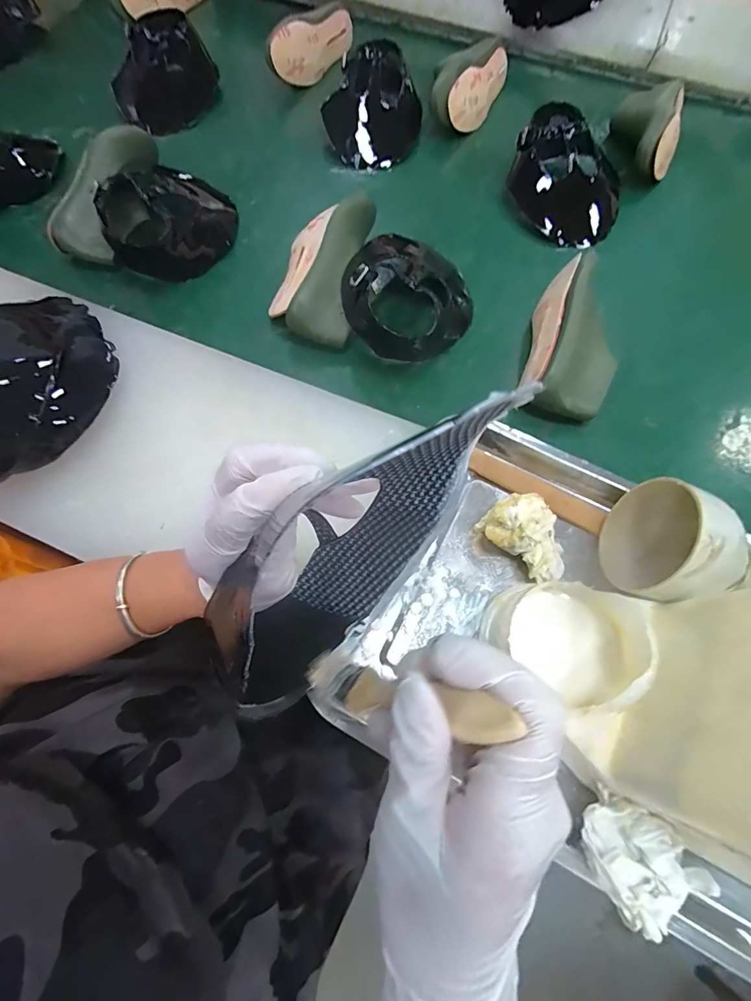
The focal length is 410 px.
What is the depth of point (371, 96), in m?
0.592
